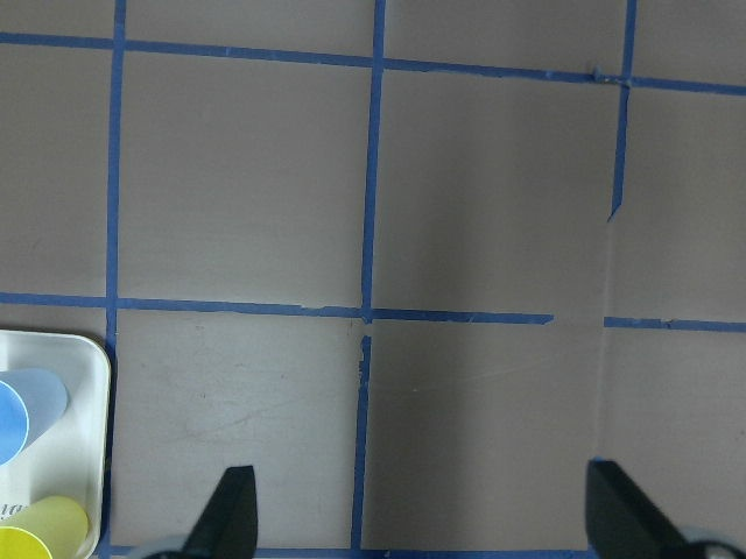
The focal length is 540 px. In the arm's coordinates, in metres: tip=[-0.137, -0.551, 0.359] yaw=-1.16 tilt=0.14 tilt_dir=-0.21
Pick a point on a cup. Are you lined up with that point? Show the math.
Cup: pixel (32, 393)
Spot straight below the gripper: (362, 340)
Error right in the picture ~ -0.279 m
Error up in the picture ~ -0.029 m
Picture right, in the arm's axes = (cos(yaw), sin(yaw)) = (cos(-1.16), sin(-1.16)) = (0.399, -0.917)
Picture up, in the arm's axes = (-sin(yaw), cos(yaw)) = (0.917, 0.399)
Move = error right * picture right + error up * picture up = -0.279 * (0.399, -0.917) + (-0.029) * (0.917, 0.399) = (-0.138, 0.244) m
Goal = tip + move = (-0.137, -0.551) + (-0.138, 0.244) = (-0.275, -0.307) m
Length of the move = sqrt((-0.138)**2 + 0.244**2) = 0.280 m
Lined up (within 0.02 m)? 0.280 >= 0.02, so no
